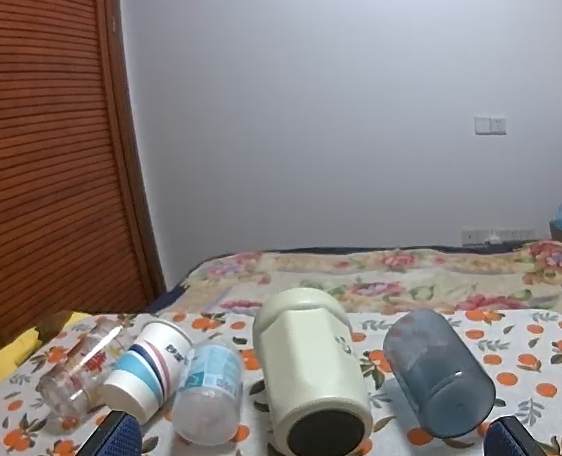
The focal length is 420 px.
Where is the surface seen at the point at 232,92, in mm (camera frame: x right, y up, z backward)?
(-269, 751, -2249)

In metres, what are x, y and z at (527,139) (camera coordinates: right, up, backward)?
(1.287, 0.519, -1.949)

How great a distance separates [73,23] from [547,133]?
2.208 m

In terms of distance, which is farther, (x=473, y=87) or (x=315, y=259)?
(x=473, y=87)

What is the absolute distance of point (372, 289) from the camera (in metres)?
1.214

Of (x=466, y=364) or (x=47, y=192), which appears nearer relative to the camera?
(x=466, y=364)

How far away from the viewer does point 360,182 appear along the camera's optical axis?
222.3 centimetres

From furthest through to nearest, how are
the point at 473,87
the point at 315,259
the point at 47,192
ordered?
the point at 473,87, the point at 315,259, the point at 47,192

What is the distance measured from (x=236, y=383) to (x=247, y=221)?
6.915 feet

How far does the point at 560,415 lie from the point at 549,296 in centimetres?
89.5

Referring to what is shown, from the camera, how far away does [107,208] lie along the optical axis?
130.5 centimetres

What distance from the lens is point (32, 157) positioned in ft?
3.231

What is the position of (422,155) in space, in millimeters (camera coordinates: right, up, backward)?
(725, 394, -2114)

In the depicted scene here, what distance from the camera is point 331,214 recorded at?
2.303 m

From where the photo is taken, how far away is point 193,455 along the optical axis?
29.6 centimetres

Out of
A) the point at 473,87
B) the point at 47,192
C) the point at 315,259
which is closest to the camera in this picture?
the point at 47,192

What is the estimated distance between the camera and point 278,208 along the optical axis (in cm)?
235.8

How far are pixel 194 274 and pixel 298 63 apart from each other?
127.2cm

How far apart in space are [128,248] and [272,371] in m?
1.213

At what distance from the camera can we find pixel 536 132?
75.85 inches

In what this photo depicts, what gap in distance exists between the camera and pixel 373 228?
7.453 ft

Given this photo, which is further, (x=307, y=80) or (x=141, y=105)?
(x=141, y=105)

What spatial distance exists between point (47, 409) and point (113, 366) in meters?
0.099
